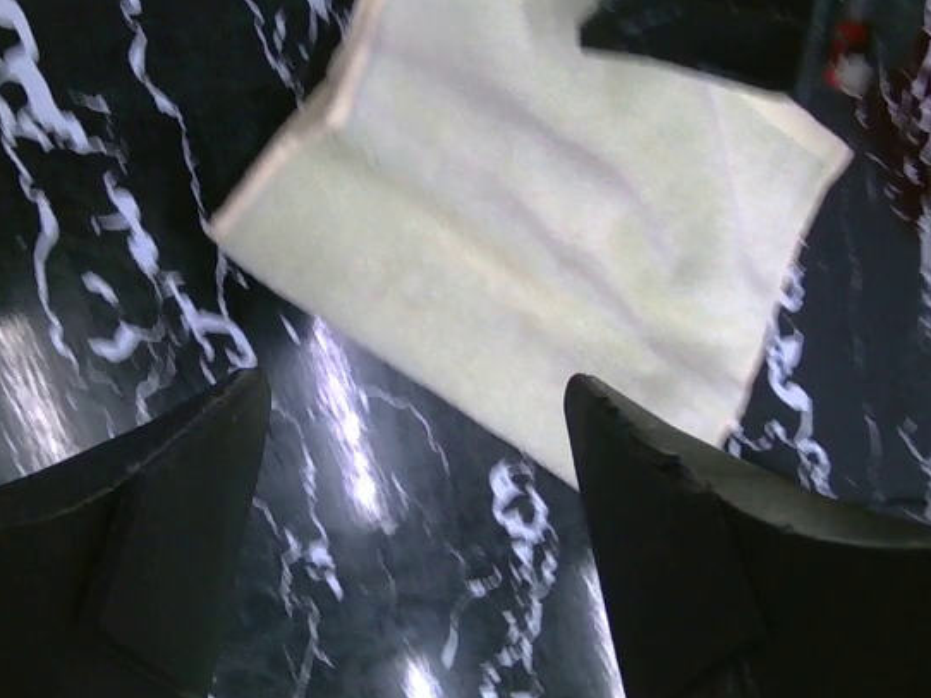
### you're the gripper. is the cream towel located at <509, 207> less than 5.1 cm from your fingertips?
no

